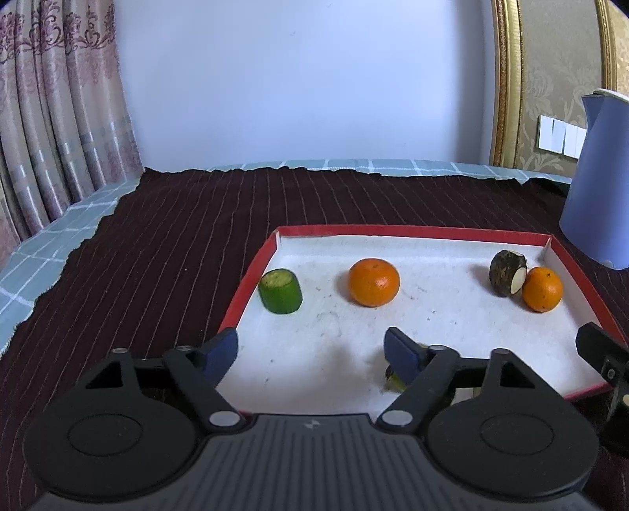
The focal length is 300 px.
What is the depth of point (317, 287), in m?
0.27
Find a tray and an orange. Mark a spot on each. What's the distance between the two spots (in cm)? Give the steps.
Tray: at (317, 359), depth ≈ 20.5 cm
Orange: at (374, 279), depth ≈ 23.0 cm
Difference across the image ≈ 7.3 cm
Depth difference = 23.0 - 20.5 = 2.5 cm
Total distance = √(difference across the image² + depth difference²) = √(7.3² + 2.5²) = 7.7 cm
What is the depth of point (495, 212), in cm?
36.9
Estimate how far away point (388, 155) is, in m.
0.80
